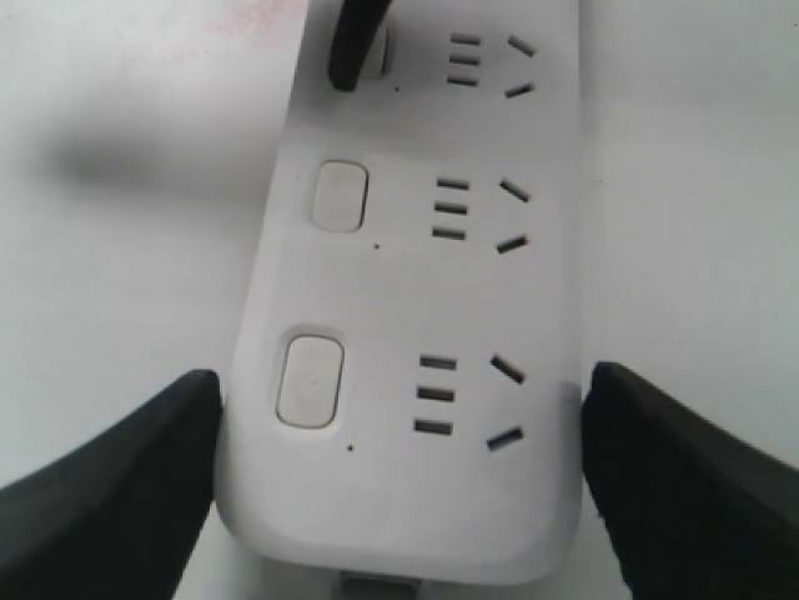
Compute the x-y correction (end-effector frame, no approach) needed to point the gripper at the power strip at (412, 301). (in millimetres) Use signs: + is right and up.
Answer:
(+1, +25)
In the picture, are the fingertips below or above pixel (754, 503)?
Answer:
above
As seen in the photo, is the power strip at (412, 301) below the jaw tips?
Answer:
no
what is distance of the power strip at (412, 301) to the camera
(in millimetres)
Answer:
119
